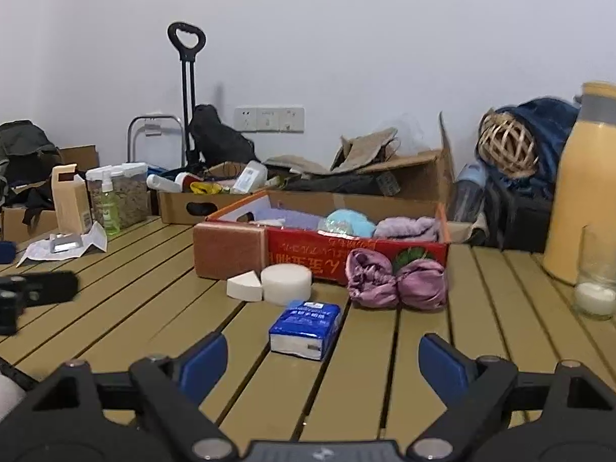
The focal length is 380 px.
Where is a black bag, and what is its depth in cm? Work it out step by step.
Pixel: (220, 144)
Opposite edges: (204, 157), (231, 127)
Apparent span = √((231 − 204)² + (157 − 127)²) = 40 px
Actual span ≈ 11.9 cm
Depth = focal length × actual span ÷ apparent span = 380 × 11.9 ÷ 40 = 113.0 cm
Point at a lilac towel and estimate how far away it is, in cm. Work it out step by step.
Pixel: (369, 272)
Opposite edges: (367, 249), (374, 307)
Apparent span = √((374 − 367)² + (307 − 249)²) = 58 px
Actual span ≈ 6.9 cm
Depth = focal length × actual span ÷ apparent span = 380 × 6.9 ÷ 58 = 45.2 cm
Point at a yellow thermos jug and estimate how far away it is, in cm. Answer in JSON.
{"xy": [599, 181], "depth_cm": 41.4}
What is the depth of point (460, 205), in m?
0.753
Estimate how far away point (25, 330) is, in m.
0.328
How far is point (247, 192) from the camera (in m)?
0.680
